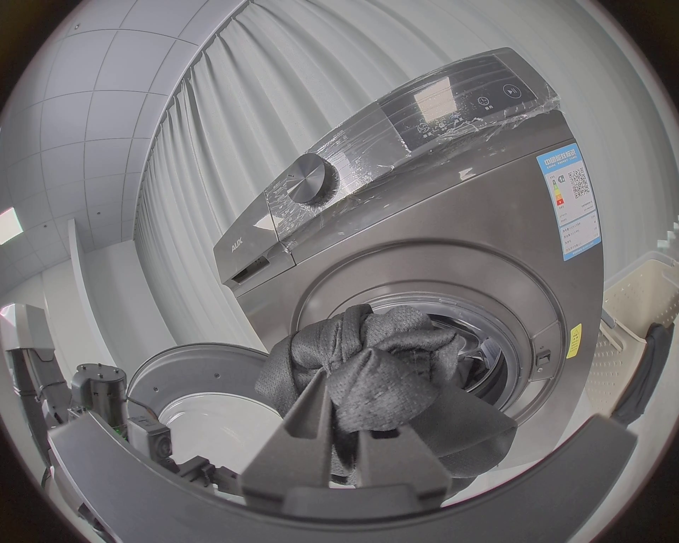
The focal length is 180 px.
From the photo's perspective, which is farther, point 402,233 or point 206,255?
point 206,255

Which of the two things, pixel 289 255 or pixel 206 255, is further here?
pixel 206 255

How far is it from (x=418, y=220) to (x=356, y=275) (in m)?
0.101

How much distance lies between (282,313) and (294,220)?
0.549 feet

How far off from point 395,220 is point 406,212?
1.4 cm

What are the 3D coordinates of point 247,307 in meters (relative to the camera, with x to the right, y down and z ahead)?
(-0.194, 0.076, 0.356)

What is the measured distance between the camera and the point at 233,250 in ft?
1.002

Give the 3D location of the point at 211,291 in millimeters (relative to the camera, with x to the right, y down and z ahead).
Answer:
(-1068, 171, 1332)

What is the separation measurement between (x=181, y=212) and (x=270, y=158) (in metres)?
1.115

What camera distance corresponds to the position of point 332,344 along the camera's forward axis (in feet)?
0.248

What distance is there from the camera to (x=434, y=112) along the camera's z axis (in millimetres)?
127

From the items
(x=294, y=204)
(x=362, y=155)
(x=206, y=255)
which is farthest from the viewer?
(x=206, y=255)

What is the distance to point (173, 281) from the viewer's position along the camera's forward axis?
5.663 ft

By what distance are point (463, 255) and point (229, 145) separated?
126.6cm

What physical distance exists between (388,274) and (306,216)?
0.393 ft

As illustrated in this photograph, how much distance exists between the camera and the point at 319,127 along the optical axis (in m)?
0.677

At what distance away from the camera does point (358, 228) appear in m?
0.200

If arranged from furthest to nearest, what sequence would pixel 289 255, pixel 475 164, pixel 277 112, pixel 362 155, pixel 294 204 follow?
pixel 277 112, pixel 289 255, pixel 294 204, pixel 362 155, pixel 475 164

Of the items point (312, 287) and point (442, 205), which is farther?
point (312, 287)

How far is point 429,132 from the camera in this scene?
0.441 feet

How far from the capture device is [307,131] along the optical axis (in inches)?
25.95

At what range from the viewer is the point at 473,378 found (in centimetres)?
35.3

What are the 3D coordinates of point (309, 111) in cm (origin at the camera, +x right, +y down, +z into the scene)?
(-13.8, -72.8, 66.7)
